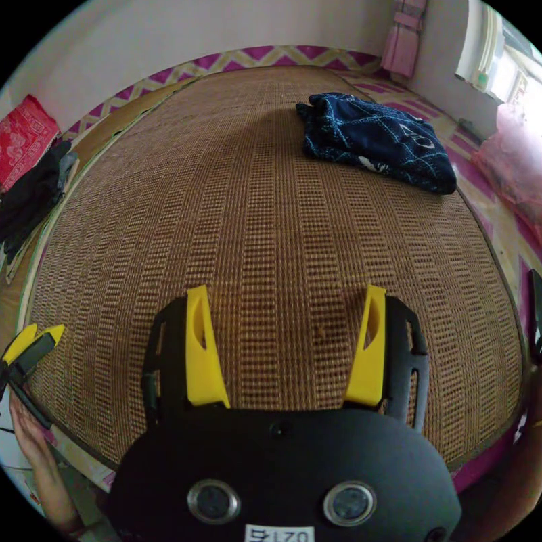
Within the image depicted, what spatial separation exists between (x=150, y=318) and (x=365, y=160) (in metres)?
0.407

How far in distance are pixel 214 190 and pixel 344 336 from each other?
28.1 centimetres

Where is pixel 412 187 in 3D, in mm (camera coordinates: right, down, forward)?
(254, -160, 275)

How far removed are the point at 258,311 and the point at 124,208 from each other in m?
0.344

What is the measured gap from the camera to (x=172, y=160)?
1.209 ft

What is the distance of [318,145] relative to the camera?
0.972 ft

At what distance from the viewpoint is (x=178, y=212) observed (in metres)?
0.279

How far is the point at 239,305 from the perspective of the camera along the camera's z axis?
19.9 cm

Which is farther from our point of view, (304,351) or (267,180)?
(267,180)

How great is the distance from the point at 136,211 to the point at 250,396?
0.351 m

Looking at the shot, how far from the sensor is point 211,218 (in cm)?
26.3

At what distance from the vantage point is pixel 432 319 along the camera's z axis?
0.171 metres

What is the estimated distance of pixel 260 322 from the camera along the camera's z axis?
7.44 inches

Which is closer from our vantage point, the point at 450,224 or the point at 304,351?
the point at 304,351

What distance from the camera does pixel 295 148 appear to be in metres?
0.333

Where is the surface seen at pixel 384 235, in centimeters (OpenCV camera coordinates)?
(15.0, -5.0, 22.8)

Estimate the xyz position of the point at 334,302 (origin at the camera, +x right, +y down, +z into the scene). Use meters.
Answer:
(0.066, 0.032, 0.192)

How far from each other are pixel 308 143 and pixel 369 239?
8.19 inches

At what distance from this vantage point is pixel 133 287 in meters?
0.225

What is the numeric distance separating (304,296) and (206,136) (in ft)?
1.521

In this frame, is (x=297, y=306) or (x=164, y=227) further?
(x=164, y=227)
